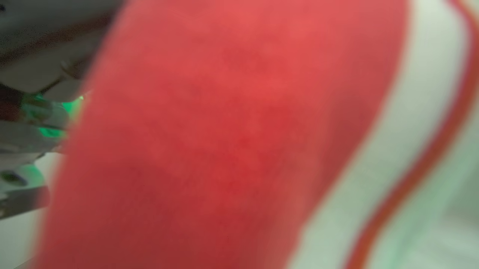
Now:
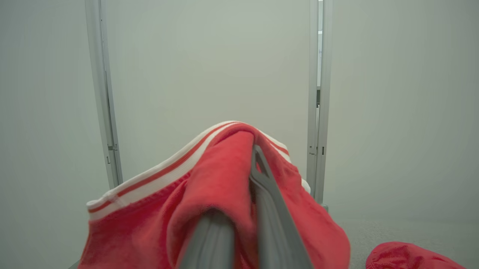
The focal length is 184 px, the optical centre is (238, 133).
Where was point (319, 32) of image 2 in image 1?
out of view
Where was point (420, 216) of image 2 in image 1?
out of view
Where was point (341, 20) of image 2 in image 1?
out of view
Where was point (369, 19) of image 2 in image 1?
out of view
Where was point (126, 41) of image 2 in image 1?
out of view
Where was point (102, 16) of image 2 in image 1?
out of view
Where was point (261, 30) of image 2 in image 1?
out of view
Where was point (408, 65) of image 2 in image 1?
out of view
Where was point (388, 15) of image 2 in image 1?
out of view
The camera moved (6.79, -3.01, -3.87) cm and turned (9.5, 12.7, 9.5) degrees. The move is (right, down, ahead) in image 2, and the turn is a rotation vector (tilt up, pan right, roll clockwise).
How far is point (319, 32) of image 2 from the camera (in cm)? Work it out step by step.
Match in image 1: out of view, so can't triangulate
Depth: about 73.9 cm
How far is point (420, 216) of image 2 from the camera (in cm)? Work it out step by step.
Match in image 1: out of view, so can't triangulate
Depth: about 74.1 cm
